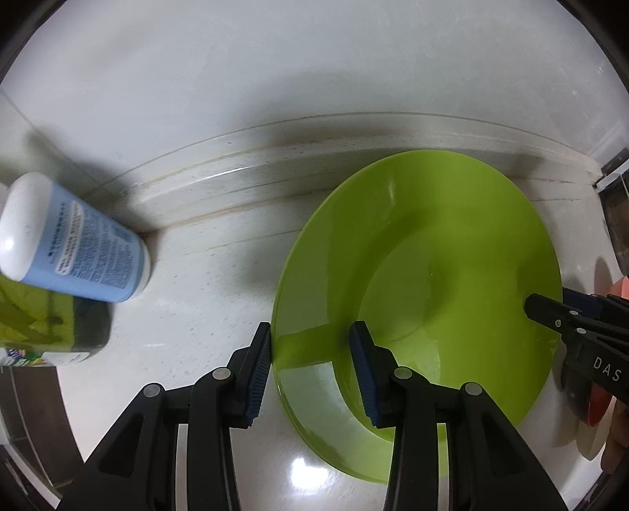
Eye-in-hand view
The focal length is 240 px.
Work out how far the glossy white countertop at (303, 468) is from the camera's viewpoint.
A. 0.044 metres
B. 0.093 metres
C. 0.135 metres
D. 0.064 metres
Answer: C. 0.135 metres
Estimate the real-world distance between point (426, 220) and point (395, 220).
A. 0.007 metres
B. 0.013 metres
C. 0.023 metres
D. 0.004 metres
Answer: C. 0.023 metres
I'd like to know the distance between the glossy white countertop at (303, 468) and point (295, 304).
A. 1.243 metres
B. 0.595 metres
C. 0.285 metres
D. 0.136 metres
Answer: D. 0.136 metres
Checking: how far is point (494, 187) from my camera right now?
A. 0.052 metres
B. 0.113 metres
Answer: B. 0.113 metres
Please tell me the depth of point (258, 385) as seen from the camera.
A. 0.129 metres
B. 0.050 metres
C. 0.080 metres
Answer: C. 0.080 metres
